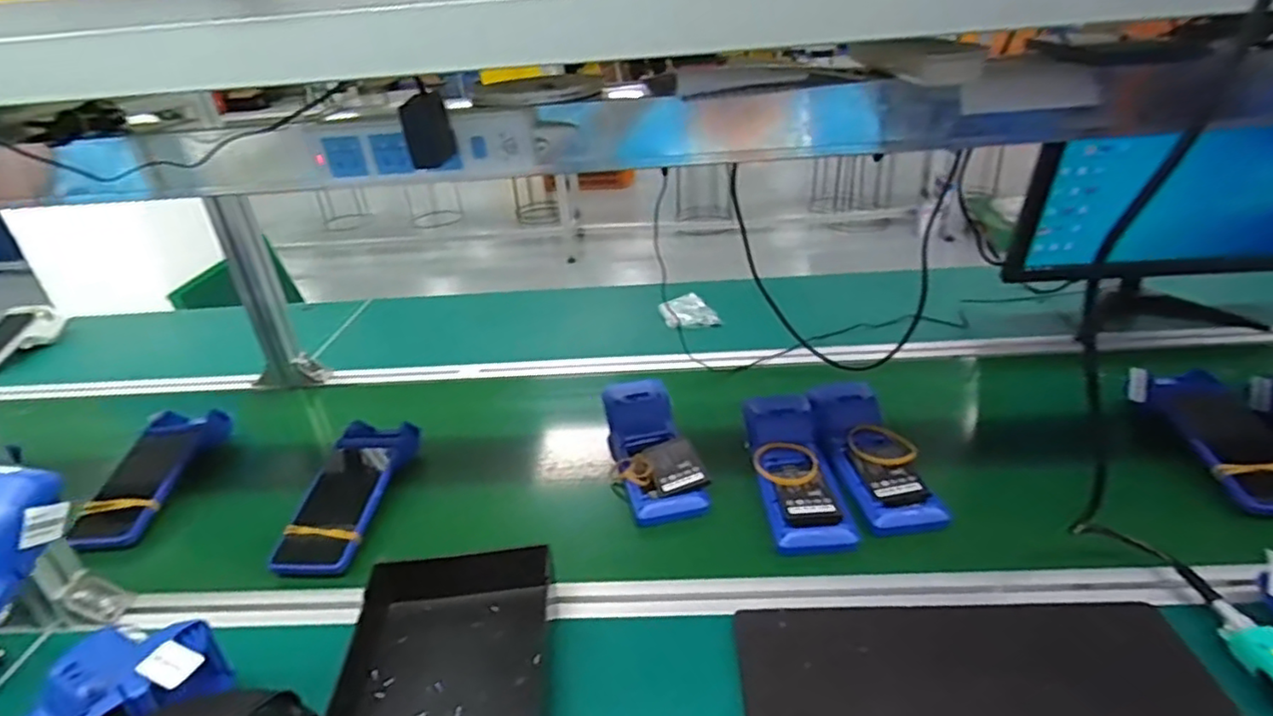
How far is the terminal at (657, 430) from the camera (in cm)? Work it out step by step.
Opposite edges: (638, 380), (668, 522)
Physical size ≈ 17.3 cm
Size in pixels = √((668 − 638)² + (522 − 380)²) = 145 px
Focal length ≈ 650 px
Distance from the camera = focal length × physical size ÷ size in pixels = 650 × 17.3 ÷ 145 = 77.6 cm
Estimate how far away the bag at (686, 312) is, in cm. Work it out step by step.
Opposite edges: (661, 315), (715, 311)
Physical size ≈ 9.3 cm
Size in pixels = √((715 − 661)² + (315 − 311)²) = 54 px
Distance from the camera = focal length × physical size ÷ size in pixels = 650 × 9.3 ÷ 54 = 111.9 cm
